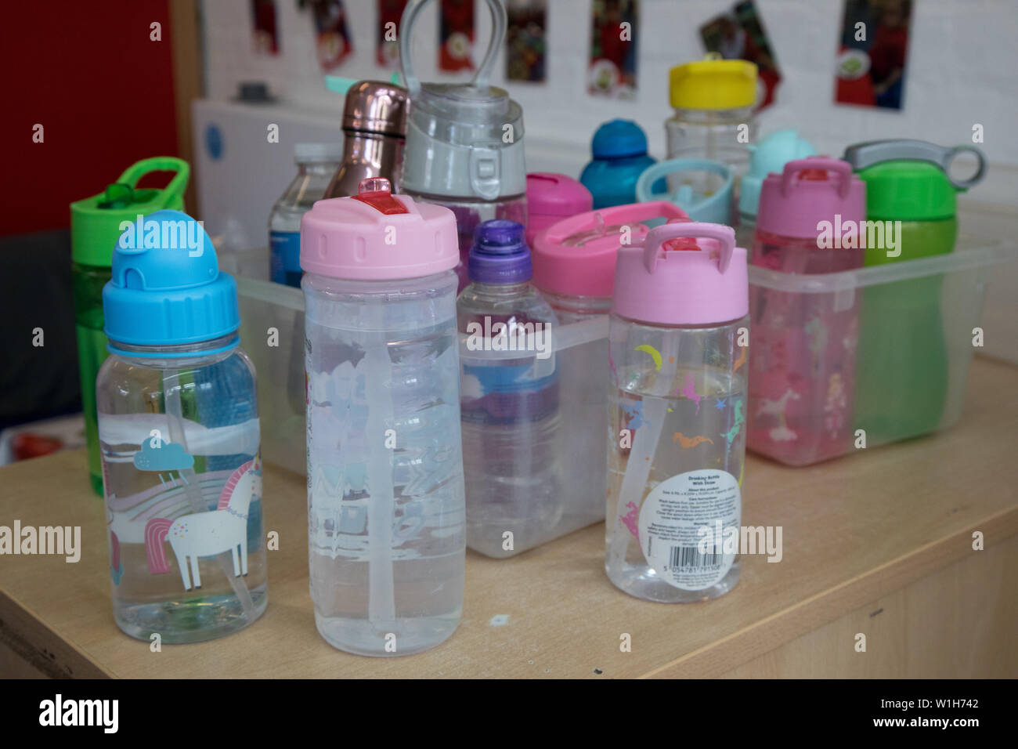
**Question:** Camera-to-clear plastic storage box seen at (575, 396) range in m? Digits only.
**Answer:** 0.845

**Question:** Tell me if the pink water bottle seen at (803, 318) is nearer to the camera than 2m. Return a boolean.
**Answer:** true

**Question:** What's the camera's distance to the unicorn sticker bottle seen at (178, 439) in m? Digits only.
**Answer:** 0.740

